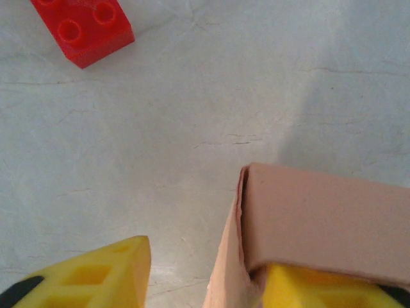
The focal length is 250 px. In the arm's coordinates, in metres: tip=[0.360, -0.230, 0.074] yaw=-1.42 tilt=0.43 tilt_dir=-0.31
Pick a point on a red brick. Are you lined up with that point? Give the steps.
Red brick: at (83, 26)
Spot straight below the gripper: (184, 210)
Error right in the image ~ -0.045 m
Error up in the image ~ 0.089 m
Image right, in the arm's axes = (cos(yaw), sin(yaw)) = (cos(-1.42), sin(-1.42)) = (0.150, -0.989)
Image up, in the arm's axes = (-sin(yaw), cos(yaw)) = (0.989, 0.150)
Move = error right * image right + error up * image up = -0.045 * (0.150, -0.989) + 0.089 * (0.989, 0.150) = (0.081, 0.058) m
New position = tip + move = (0.360, -0.230) + (0.081, 0.058) = (0.441, -0.172) m
Distance to move = sqrt(0.081**2 + 0.058**2) = 0.100 m
Lined up (within 0.02 m)? 0.100 >= 0.02, so no
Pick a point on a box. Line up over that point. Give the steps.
Box: at (320, 218)
Spot straight below the gripper: (184, 210)
Error right in the image ~ 0.031 m
Error up in the image ~ 0.018 m (measured parallel to the ground, though from here the point appears below the landing spot)
Image right, in the arm's axes = (cos(yaw), sin(yaw)) = (cos(-1.42), sin(-1.42)) = (0.150, -0.989)
Image up, in the arm's axes = (-sin(yaw), cos(yaw)) = (0.989, 0.150)
Move = error right * image right + error up * image up = 0.031 * (0.150, -0.989) + 0.018 * (0.989, 0.150) = (0.022, -0.028) m
New position = tip + move = (0.360, -0.230) + (0.022, -0.028) = (0.382, -0.258) m
Distance to move = sqrt(0.022**2 + (-0.028)**2) = 0.036 m
Already lined up (within 0.02 m)? 0.036 >= 0.02, so no
